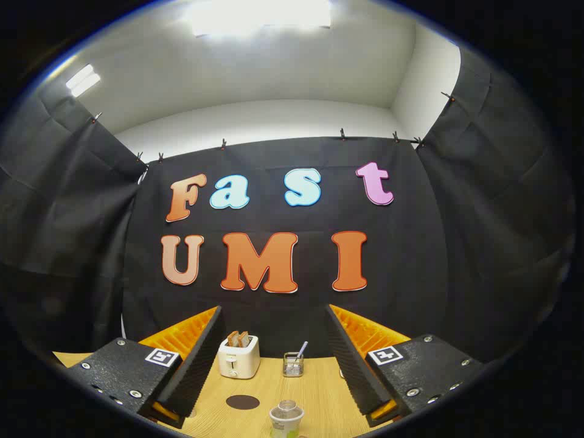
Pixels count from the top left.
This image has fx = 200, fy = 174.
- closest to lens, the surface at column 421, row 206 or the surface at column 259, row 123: surface at column 421, row 206
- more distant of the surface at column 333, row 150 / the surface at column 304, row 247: surface at column 333, row 150
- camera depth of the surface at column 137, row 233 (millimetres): 981
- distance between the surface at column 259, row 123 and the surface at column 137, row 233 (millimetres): 1610
